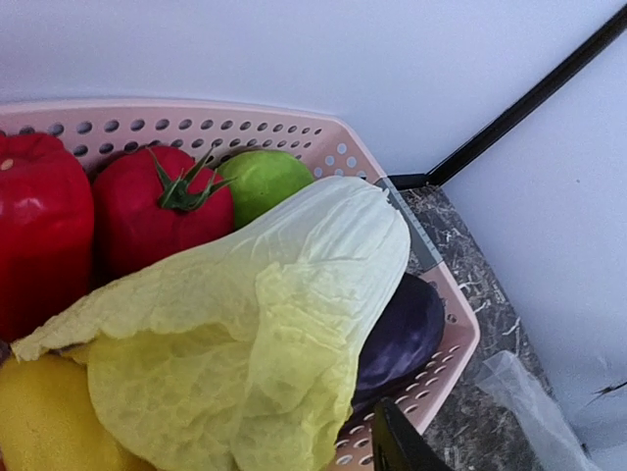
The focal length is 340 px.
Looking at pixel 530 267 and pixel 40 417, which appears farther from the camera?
pixel 530 267

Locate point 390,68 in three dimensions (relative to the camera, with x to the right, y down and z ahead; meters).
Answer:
(0.070, -0.138, 0.247)

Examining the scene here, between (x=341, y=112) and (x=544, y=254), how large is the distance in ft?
1.714

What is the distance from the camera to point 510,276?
58.4 cm

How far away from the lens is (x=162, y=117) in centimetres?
16.0

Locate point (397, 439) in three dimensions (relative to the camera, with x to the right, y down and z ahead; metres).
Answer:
(0.020, 0.044, 0.062)

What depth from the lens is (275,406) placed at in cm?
8.4

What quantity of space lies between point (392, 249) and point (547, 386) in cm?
58.0

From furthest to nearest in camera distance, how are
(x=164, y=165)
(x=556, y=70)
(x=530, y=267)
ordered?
(x=530, y=267), (x=556, y=70), (x=164, y=165)

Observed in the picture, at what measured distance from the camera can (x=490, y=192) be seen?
1.938ft

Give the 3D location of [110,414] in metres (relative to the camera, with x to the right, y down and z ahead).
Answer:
(-0.063, 0.057, 0.085)

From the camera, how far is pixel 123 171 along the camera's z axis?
0.468ft

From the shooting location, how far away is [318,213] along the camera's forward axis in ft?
0.506

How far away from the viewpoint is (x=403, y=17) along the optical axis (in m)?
0.195

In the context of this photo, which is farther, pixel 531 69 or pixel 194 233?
pixel 531 69

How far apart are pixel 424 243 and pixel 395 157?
23.4 cm

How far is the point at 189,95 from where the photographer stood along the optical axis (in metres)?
0.169

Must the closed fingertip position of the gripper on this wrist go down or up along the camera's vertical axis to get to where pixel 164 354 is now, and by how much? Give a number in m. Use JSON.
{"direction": "up", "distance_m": 0.017}

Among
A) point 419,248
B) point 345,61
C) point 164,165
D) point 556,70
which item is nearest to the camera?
point 164,165

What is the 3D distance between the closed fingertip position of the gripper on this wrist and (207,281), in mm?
54

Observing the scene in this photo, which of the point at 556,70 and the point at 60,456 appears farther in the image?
the point at 556,70

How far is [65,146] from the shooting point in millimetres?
130

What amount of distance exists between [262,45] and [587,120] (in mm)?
615

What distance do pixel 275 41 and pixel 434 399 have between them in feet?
0.712

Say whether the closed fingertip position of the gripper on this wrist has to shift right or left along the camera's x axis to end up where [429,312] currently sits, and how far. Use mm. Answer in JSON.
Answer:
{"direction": "right", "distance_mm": 77}

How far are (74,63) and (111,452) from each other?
153mm

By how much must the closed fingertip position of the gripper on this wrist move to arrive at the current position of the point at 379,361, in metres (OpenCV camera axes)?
(0.038, 0.014, 0.079)
